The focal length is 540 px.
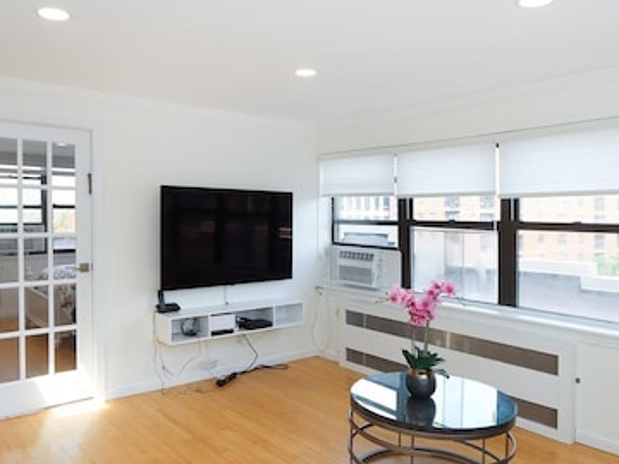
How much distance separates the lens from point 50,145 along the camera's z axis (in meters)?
3.71

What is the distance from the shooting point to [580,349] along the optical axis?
3.42 metres

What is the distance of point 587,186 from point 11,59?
11.5 feet

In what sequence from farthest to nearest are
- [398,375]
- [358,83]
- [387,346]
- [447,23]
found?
1. [387,346]
2. [358,83]
3. [398,375]
4. [447,23]

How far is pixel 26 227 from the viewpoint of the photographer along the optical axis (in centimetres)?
358

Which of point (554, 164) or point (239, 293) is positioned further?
point (239, 293)

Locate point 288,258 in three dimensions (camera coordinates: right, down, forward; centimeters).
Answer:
(-21, 25, 499)

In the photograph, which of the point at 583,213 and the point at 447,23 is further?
the point at 583,213

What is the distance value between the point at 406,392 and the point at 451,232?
6.14 ft

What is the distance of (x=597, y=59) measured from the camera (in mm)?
3161

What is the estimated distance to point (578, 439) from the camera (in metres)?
3.40

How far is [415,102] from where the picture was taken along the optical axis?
4.24 metres

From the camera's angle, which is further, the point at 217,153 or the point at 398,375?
the point at 217,153

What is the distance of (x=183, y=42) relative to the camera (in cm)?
279

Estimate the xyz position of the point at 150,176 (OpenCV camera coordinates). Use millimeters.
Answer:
(-1257, -435, 4198)

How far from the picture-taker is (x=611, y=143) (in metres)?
3.39

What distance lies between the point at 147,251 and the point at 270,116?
162 centimetres

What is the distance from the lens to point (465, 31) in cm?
270

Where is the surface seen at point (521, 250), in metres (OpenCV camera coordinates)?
(1.50, 0.14, 3.93)

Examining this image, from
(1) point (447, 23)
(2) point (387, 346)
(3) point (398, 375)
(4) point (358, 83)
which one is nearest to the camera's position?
(1) point (447, 23)

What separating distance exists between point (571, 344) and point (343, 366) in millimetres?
2074

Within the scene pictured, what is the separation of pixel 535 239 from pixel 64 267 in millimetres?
3333

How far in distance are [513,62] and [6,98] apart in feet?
10.4
